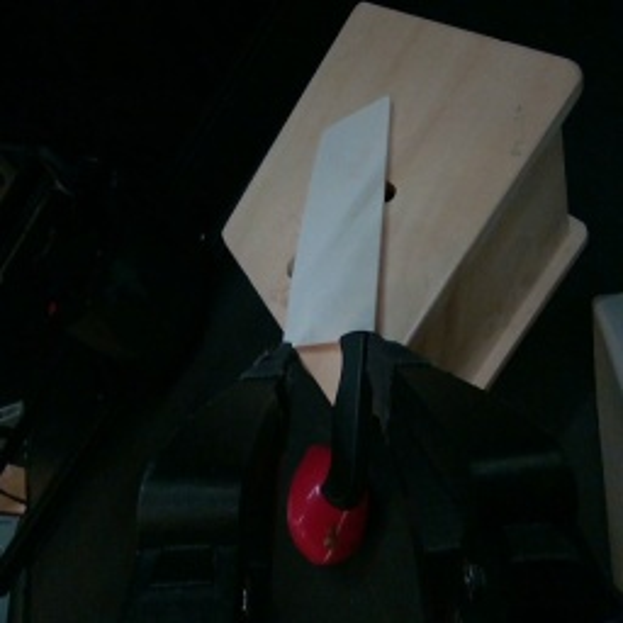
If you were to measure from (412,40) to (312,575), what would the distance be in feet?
0.86

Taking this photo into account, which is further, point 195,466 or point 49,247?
point 49,247

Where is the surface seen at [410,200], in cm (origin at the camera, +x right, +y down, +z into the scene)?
(4.7, -4.0, 18.6)

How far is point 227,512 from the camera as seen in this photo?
0.07 m

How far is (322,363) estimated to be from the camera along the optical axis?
0.597 feet

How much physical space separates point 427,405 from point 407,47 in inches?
7.19

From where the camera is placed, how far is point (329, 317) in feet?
0.60

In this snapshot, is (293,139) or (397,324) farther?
(293,139)

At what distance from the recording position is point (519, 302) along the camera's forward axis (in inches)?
8.55

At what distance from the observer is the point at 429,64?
0.20 m

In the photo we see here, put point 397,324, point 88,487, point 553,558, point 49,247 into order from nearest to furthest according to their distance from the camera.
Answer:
point 553,558, point 397,324, point 49,247, point 88,487

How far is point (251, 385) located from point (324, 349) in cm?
7.8

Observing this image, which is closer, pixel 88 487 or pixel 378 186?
pixel 378 186

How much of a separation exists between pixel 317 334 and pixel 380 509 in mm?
121

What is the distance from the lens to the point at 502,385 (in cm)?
23.1

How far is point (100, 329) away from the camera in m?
0.39

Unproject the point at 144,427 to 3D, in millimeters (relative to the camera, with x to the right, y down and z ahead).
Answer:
(-190, 99, 429)

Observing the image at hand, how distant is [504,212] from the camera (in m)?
0.18

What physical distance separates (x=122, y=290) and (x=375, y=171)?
0.30 meters

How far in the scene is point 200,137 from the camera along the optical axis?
1.649 ft

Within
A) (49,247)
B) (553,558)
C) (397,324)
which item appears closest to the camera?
(553,558)

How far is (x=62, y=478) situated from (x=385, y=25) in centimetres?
52.6

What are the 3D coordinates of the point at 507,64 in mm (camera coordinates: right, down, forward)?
(91, -87, 178)
